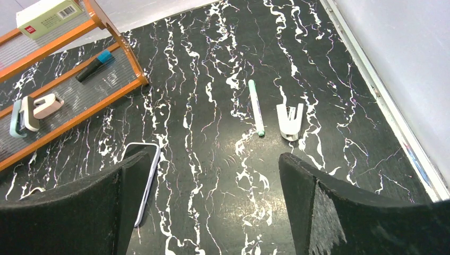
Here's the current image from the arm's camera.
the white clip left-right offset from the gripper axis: Right: 4.7 inches.
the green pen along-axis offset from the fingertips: 9.0 inches.
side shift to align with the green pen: Right: 2.7 inches.
